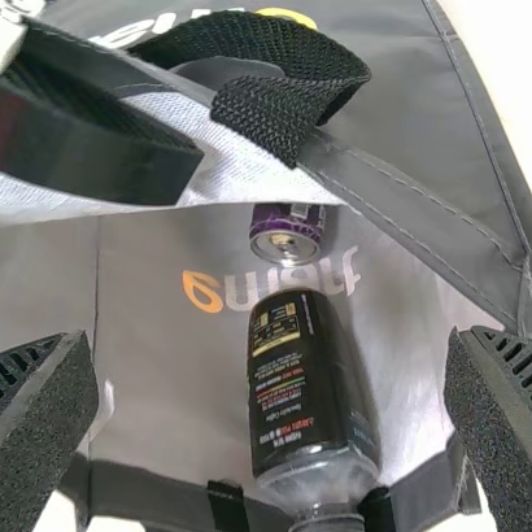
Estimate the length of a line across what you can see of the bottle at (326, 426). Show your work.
Real size ≈ 6.9 cm
Edge pixels: (251, 432), (370, 424)
Size in the image = √((370 - 251)² + (432 - 424)²) = 119 px
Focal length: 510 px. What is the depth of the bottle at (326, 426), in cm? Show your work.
Distance = focal length · real size / size in the image = 510 · 6.9 / 119 = 29.6 cm
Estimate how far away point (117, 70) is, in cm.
15.3
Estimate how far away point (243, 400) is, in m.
0.324
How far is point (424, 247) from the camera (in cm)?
14.8
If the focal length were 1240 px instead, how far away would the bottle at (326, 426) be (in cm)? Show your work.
Distance = focal length · real size / size in the image = 1240 · 6.9 / 119 = 71.9 cm
